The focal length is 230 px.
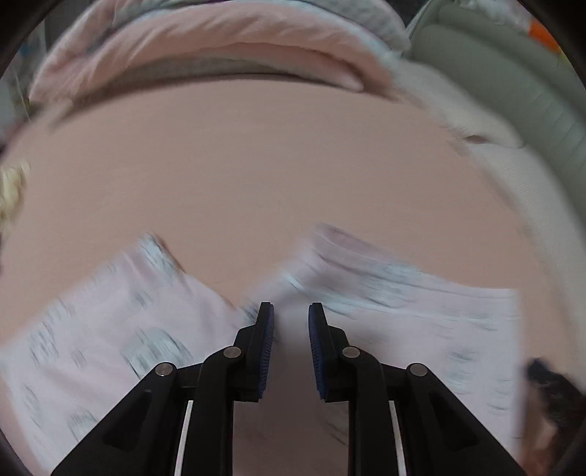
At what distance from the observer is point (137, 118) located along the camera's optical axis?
266 mm

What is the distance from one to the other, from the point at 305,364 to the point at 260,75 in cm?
52.2

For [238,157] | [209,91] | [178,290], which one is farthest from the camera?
[209,91]

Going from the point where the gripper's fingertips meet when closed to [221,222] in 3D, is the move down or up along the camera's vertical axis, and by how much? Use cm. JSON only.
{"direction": "up", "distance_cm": 5.5}

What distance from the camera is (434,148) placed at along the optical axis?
0.310 meters

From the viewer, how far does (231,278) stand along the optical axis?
0.506 feet

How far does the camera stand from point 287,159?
22.7cm

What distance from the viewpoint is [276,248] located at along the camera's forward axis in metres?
0.171

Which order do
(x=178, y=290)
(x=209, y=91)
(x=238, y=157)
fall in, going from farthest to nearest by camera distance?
(x=209, y=91), (x=238, y=157), (x=178, y=290)

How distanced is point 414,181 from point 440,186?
0.155 ft

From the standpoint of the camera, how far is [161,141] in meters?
0.232

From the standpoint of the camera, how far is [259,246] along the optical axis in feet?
0.557

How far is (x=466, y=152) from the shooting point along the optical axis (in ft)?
1.131

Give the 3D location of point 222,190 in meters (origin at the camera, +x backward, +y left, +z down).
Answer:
(-0.195, 0.062, -0.051)

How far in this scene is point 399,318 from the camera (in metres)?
0.157

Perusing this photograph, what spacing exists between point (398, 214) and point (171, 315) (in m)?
0.218

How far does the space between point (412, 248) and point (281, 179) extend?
141mm

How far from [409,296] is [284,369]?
0.115 metres

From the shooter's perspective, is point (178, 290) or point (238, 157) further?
point (238, 157)

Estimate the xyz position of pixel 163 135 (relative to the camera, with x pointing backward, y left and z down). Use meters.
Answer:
(-0.238, 0.171, -0.149)

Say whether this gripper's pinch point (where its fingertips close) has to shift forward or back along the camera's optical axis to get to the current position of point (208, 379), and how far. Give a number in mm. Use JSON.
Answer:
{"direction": "back", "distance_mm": 69}

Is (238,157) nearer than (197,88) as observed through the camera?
Yes

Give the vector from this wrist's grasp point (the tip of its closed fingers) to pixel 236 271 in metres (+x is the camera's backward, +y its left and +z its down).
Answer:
(-0.027, 0.039, -0.017)

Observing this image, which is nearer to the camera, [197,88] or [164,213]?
[164,213]

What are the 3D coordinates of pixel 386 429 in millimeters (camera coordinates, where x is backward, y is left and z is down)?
(-41, -25, 49)

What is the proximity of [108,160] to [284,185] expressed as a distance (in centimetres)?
24.4

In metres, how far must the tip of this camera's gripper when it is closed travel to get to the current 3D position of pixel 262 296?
0.027
